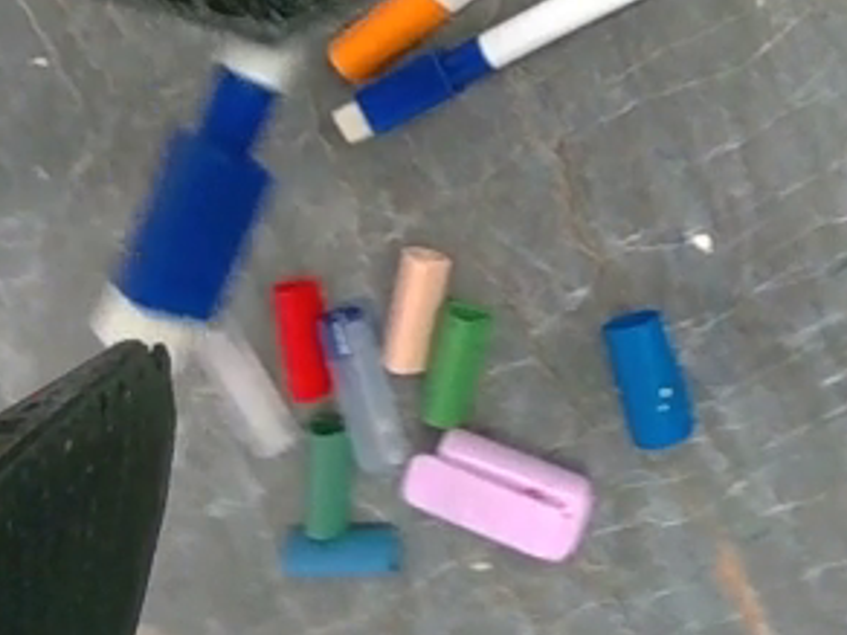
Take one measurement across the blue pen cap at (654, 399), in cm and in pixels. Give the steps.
Physical size ≈ 3.3 cm
Edges: (630, 315), (668, 446)
Apparent size = √((668 - 630)² + (446 - 315)²) = 136 px
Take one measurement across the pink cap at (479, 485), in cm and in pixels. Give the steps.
Physical size ≈ 4.6 cm
Edges: (412, 459), (585, 527)
Apparent size = √((585 - 412)² + (527 - 459)²) = 186 px
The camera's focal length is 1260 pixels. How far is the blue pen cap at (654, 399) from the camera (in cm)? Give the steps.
Depth = focal length × physical size / apparent size = 1260 × 3.3 / 136 = 30.6 cm
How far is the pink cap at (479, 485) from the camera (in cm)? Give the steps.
Depth = focal length × physical size / apparent size = 1260 × 4.6 / 186 = 31.2 cm
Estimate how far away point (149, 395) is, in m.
0.139
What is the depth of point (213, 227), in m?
0.166
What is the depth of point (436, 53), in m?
0.293
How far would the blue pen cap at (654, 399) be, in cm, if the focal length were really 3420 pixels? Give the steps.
Depth = focal length × physical size / apparent size = 3420 × 3.3 / 136 = 83.0 cm
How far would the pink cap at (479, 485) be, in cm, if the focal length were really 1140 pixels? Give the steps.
Depth = focal length × physical size / apparent size = 1140 × 4.6 / 186 = 28.2 cm
